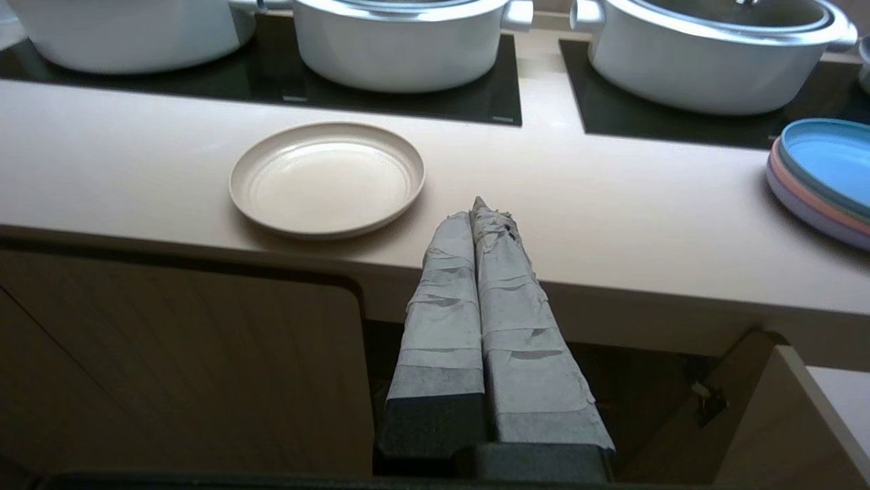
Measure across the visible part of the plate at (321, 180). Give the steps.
Actual size ~ 19.8 cm
Endpoints: (230, 180), (424, 180)
Apparent size = 424 - 230 = 194 px
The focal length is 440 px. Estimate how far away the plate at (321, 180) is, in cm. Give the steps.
Distance from the camera = focal length * actual size / apparent size = 440 * 19.8 / 194 = 44.9 cm
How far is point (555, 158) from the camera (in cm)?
53.5
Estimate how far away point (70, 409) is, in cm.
69.4
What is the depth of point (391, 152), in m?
0.505
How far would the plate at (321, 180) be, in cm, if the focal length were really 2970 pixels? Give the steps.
Distance from the camera = focal length * actual size / apparent size = 2970 * 19.8 / 194 = 303.1 cm
